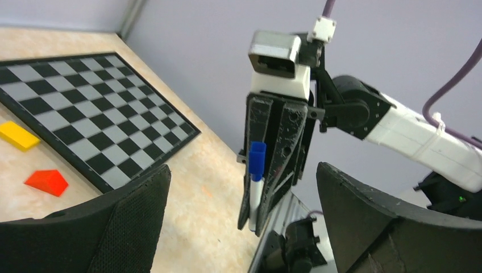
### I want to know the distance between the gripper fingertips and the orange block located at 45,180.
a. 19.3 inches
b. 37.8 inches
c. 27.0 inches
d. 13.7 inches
d

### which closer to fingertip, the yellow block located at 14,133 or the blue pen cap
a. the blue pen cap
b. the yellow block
a

